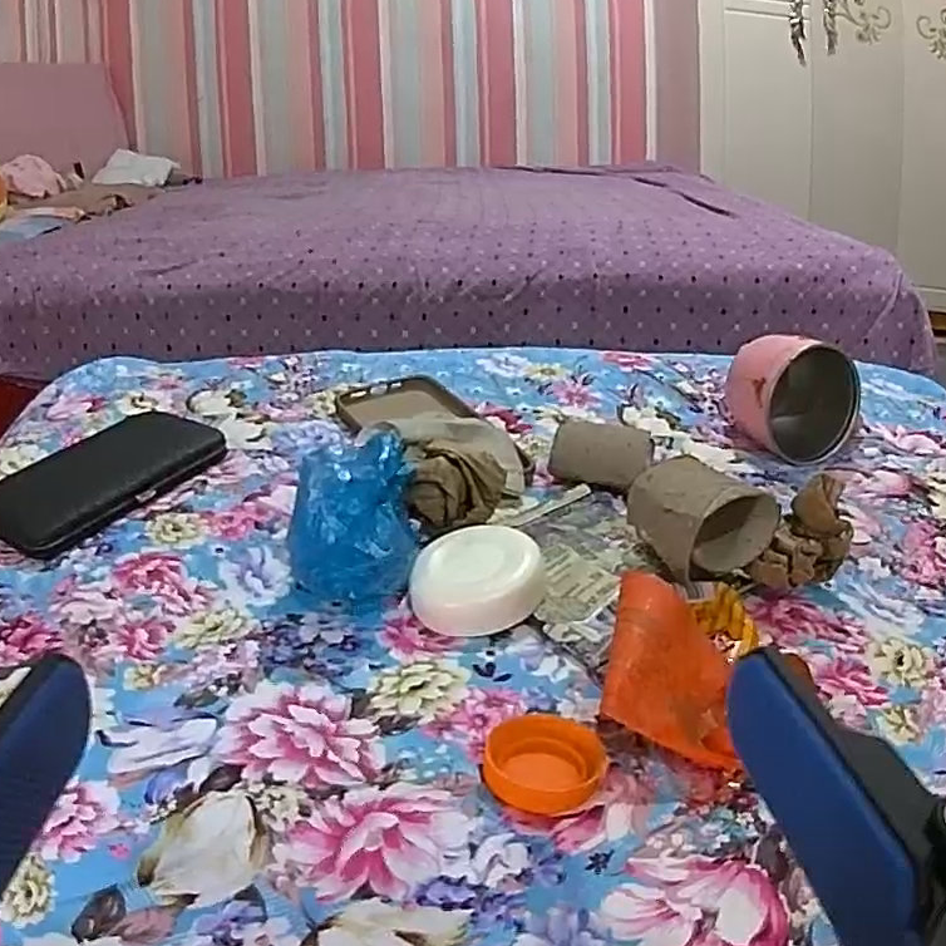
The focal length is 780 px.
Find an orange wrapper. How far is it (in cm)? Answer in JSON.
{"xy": [660, 669], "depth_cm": 25.3}
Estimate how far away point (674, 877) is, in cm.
19.4
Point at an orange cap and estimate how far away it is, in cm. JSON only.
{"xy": [543, 763], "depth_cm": 24.6}
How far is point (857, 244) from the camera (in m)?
1.159
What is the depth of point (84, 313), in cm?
116.9
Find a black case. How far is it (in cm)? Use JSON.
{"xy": [95, 481], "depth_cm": 42.3}
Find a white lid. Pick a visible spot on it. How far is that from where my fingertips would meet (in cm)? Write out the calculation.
Where the fingertips would meet: at (402, 627), depth ≈ 13.1 cm
White lid: at (477, 580), depth ≈ 32.1 cm
Forward = object depth − fingertip depth = 32.1 − 13.1 = 19.0 cm
Right of the fingertips ≈ 3.1 cm
Down from the fingertips ≈ 3.0 cm
Total distance = √(forward² + right² + down²) = √(19.0² + 3.1² + 3.0²) = 19.5 cm
